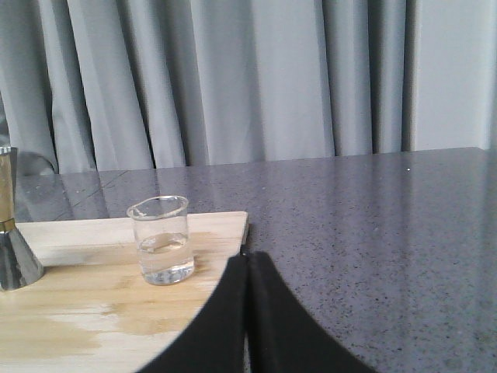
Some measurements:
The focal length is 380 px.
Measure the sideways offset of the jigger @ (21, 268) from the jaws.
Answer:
I'd say 19.1 centimeters left.
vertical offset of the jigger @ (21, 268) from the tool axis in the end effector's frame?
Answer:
Move 11.2 centimeters down.
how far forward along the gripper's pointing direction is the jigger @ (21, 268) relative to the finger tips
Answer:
17.9 centimeters or so.
